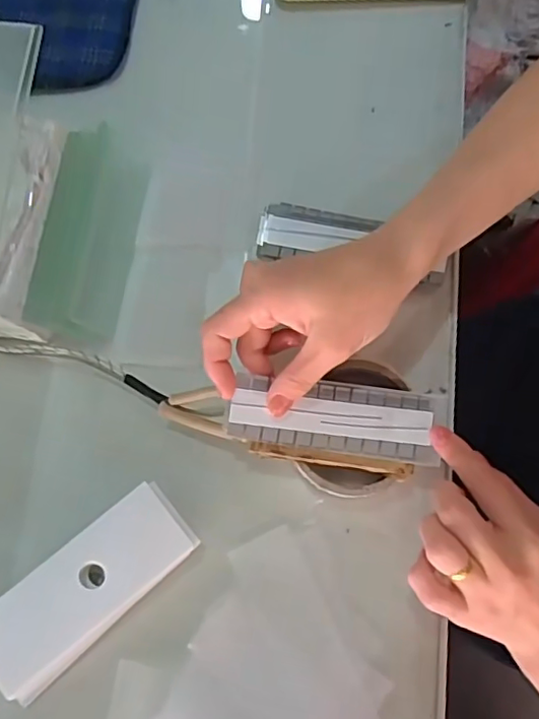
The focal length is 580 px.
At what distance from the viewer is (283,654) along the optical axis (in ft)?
1.17

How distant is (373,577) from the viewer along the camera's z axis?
0.38 meters

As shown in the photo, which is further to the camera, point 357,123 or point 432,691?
point 357,123

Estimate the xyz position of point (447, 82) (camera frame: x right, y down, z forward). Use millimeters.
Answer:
(141, -217, 469)

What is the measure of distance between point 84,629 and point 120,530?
64 mm

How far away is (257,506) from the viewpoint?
0.39m

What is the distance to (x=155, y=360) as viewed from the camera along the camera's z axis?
419mm

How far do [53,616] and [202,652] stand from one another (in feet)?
0.31

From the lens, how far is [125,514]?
14.63 inches

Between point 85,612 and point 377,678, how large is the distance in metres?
0.19

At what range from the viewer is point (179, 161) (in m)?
0.45

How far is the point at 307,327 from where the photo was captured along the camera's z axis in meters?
0.33

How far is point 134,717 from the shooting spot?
0.35 meters

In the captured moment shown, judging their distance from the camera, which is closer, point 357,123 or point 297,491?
point 297,491

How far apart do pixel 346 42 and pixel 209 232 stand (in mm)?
192

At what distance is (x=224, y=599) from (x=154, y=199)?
287 millimetres

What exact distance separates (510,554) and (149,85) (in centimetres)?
42.8

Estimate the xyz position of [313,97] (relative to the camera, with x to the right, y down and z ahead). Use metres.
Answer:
(0.035, -0.202, 0.464)

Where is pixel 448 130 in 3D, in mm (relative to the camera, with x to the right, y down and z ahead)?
(141, -178, 462)

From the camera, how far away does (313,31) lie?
474 mm
